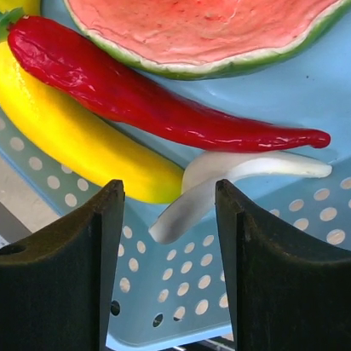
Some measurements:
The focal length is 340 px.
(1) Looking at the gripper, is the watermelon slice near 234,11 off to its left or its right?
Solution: right
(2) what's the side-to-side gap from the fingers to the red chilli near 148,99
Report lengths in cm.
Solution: left: 1.0 centimeters
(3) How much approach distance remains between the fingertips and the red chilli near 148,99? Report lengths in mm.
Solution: 42 millimeters
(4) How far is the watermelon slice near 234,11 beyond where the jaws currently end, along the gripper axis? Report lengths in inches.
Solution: 2.0 inches
